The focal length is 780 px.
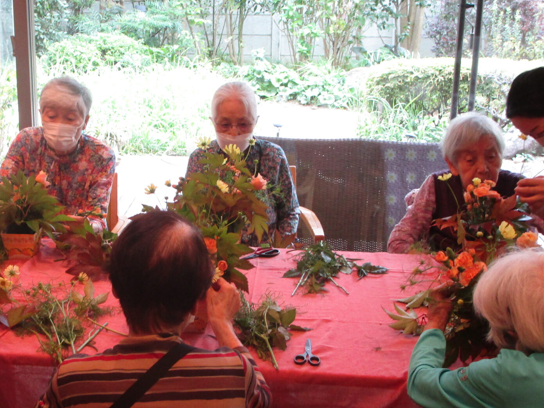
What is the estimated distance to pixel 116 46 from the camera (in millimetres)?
4566

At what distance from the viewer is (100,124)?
4638 mm

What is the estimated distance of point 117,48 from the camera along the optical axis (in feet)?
15.0

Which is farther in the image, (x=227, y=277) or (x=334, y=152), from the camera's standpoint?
(x=334, y=152)

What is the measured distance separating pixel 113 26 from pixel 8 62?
666 millimetres

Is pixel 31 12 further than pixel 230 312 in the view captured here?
Yes

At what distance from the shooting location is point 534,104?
2558 mm

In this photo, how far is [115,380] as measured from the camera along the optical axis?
4.79 feet

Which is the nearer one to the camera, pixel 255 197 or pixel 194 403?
pixel 194 403

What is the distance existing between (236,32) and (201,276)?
10.4ft

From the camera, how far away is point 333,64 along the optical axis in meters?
4.54

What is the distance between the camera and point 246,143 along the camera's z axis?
326cm

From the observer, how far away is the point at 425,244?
2951 mm

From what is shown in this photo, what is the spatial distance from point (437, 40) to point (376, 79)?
15.1 inches

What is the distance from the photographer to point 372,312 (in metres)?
2.24

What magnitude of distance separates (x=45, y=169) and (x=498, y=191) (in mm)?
1858

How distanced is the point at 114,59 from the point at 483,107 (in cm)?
212

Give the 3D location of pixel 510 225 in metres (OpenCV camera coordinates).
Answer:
(0.62, 0.06, 2.11)

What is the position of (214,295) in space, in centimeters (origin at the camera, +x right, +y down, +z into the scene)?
(-14, 23, 192)

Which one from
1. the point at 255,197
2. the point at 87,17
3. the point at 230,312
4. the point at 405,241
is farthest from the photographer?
the point at 87,17

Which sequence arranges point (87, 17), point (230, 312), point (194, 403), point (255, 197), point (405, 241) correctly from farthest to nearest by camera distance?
point (87, 17), point (405, 241), point (255, 197), point (230, 312), point (194, 403)

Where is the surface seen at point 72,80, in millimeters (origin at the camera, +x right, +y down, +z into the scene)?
(-850, -528, 3264)

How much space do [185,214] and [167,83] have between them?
2457 mm
